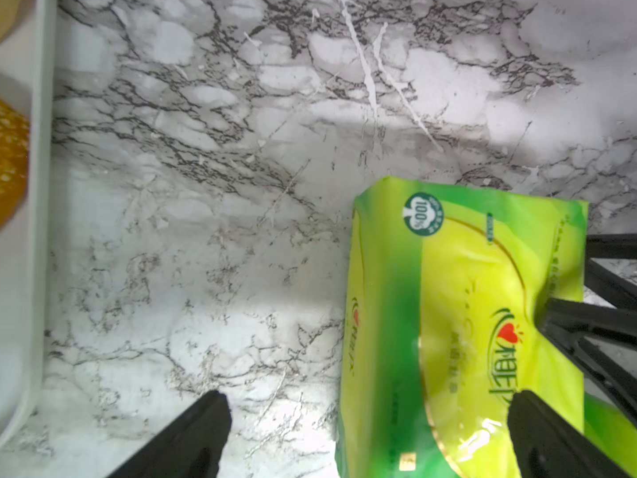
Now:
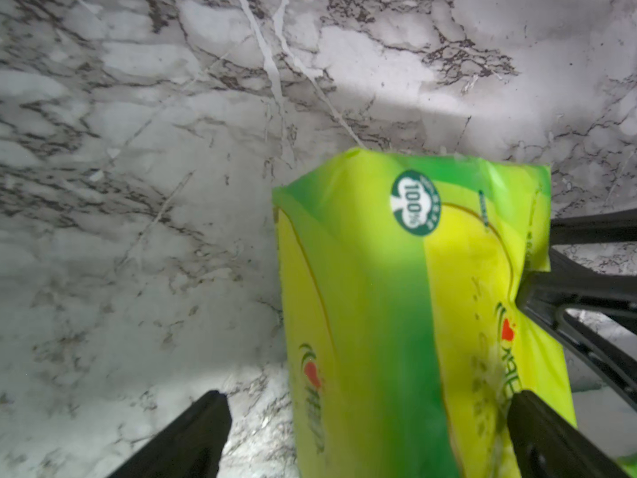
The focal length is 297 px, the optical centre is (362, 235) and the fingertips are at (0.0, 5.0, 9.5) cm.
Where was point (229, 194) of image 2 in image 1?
[334, 176]
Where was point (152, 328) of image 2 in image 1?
[277, 270]
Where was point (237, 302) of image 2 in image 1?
[335, 258]
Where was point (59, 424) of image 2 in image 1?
[218, 327]
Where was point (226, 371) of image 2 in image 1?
[324, 309]
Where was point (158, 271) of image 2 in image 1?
[283, 229]
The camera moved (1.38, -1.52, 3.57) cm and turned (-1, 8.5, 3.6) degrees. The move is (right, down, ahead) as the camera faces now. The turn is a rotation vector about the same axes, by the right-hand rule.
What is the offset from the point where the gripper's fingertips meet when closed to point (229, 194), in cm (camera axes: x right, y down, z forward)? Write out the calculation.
Same point in image 1: (334, 176)
Lens distortion: small
Corrected for the turn = (334, 176) rotated by (1, -8.5, -3.6) degrees = (284, 172)
Disparity in x = 284 - 229 = 55 px
Pixels from centre = 284 - 362 = -78 px
Depth = (focal length * move right - pixels from centre * move ahead) / disparity = (297 * 1.38 - (-78) * 3.57) / 55 = (409.86 - (-278.46)) / 55 = 688.32 / 55 = 12.5 cm
Right of the camera = (x - centre x) * depth / focal length = (229 - 362) * 12.5 / 297 = -5.6 cm
Down from the camera = (y - centre y) * depth / focal length = (194 - 235) * 12.5 / 297 = -1.7 cm
Offset = (right, down, depth) - fingertips = (-5.6, -1.7, 12.5) - (0.0, 5.0, 9.5) = (-5.6, -6.7, 3.0) cm
If I closed now, would that point be between the fingertips? no
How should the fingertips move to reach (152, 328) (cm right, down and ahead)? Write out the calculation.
Same point in image 1: (277, 270)
Lens distortion: small
Corrected for the turn = (277, 270) rotated by (1, -8.5, -3.6) degrees = (230, 274)
Disparity in x = 230 - 152 = 78 px
Pixels from centre = 230 - 362 = -132 px
Depth = (focal length * move right - pixels from centre * move ahead) / disparity = (297 * 1.38 - (-132) * 3.57) / 78 = (409.86 - (-471.24)) / 78 = 881.1 / 78 = 11.3 cm
Right of the camera ≈ -8.0 cm
Down from the camera ≈ 3.3 cm
Offset = (right, down, depth) - fingertips = (-8.0, 3.3, 11.3) - (0.0, 5.0, 9.5) = (-8.0, -1.7, 1.8) cm
If I closed now, would that point be between the fingertips? no
